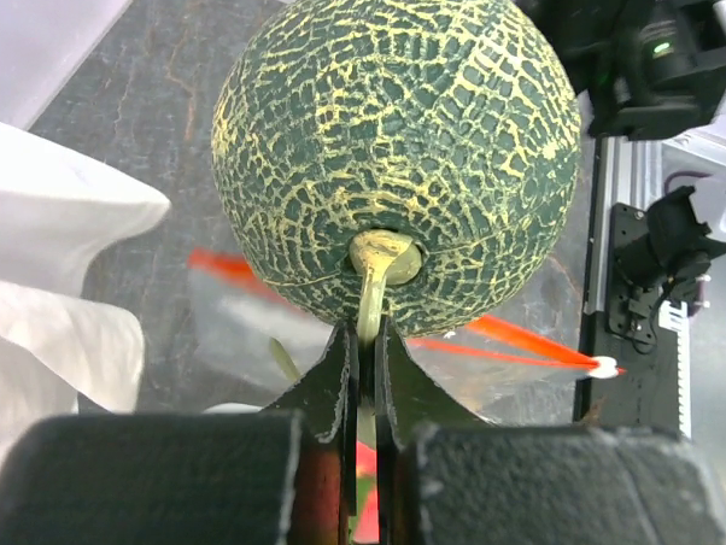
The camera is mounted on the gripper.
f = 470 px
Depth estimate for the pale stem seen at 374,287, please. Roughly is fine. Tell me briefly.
5 inches.

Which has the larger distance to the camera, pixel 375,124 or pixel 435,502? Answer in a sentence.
Pixel 375,124 lies farther out.

